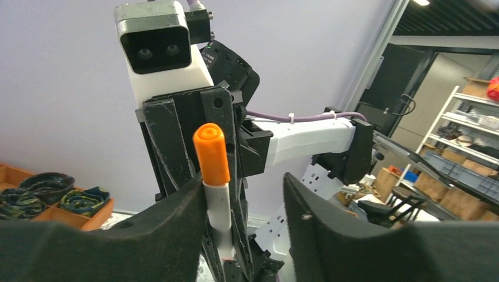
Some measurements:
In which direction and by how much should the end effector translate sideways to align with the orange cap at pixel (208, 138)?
Estimate: 1.5 cm left.

